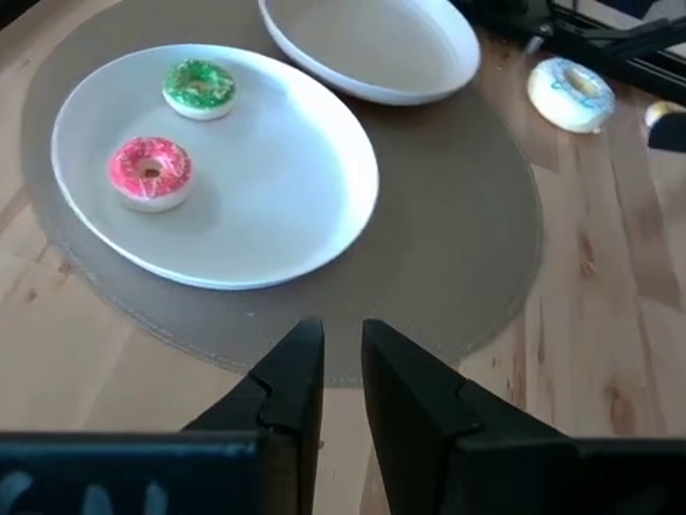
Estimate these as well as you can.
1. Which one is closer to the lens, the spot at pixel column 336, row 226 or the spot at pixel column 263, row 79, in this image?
The spot at pixel column 336, row 226.
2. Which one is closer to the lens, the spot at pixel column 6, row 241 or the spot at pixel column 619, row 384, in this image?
The spot at pixel column 6, row 241.
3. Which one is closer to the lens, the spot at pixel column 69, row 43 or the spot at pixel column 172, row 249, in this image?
The spot at pixel column 172, row 249.
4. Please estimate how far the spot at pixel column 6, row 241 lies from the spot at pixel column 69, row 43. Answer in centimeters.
17.9 centimetres.
